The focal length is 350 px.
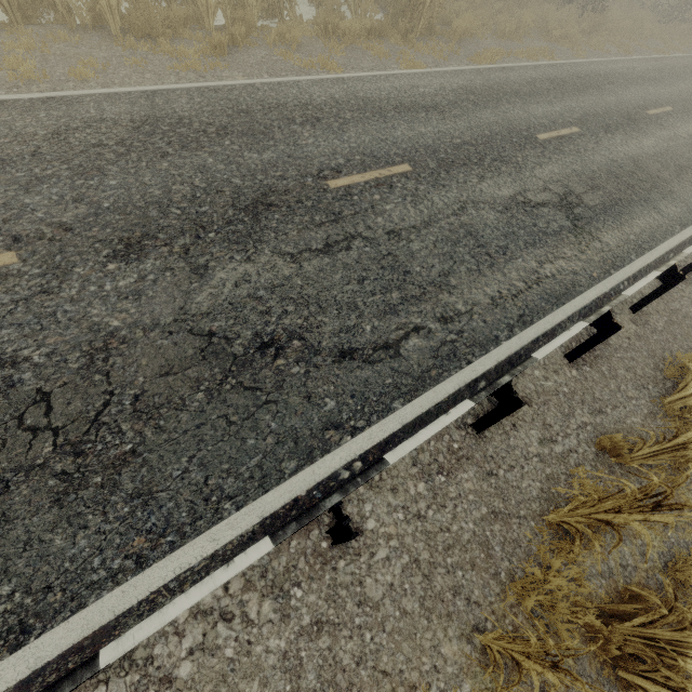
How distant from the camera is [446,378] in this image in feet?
13.7

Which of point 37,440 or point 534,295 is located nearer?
point 37,440

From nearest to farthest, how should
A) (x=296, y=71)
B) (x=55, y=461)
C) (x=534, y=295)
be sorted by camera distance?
(x=55, y=461) < (x=534, y=295) < (x=296, y=71)

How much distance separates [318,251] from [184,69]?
5.68m

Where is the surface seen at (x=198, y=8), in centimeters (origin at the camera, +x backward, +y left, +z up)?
(-890, 380, 869)

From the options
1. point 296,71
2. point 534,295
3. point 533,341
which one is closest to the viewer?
point 533,341

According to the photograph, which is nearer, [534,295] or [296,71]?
[534,295]

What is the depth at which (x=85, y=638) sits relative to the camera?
2.45 meters

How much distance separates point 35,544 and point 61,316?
209cm

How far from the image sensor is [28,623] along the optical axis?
241 centimetres

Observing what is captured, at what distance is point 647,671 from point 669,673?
0.28m

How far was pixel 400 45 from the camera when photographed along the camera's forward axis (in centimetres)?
1023

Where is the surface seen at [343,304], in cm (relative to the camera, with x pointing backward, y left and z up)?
(-437, 3, 53)

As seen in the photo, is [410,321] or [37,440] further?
[410,321]

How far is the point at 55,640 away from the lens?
2404mm

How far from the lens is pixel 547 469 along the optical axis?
3.99 meters

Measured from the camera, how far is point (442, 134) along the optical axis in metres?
7.23

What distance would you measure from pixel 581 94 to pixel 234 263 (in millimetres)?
12198

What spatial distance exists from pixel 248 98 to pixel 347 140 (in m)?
2.12

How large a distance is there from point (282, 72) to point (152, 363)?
776 centimetres

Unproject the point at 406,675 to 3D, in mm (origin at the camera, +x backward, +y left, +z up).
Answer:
(-2795, -485, -2660)

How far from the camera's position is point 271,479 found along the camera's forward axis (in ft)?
10.5

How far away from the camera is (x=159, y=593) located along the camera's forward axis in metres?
2.66
